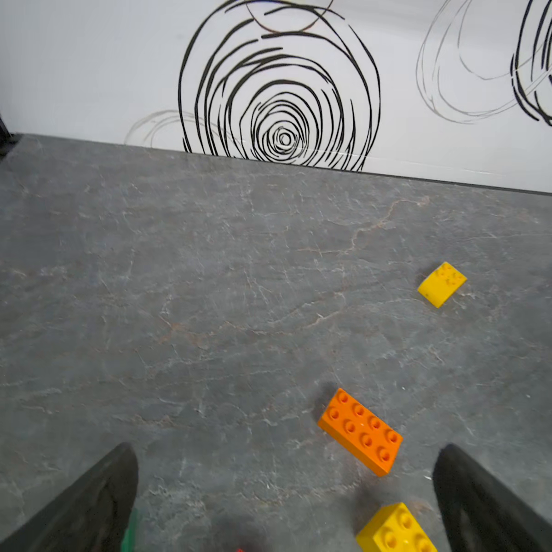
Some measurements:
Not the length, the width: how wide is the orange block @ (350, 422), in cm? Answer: 3.5 cm.
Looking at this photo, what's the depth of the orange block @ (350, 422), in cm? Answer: 25.5 cm.
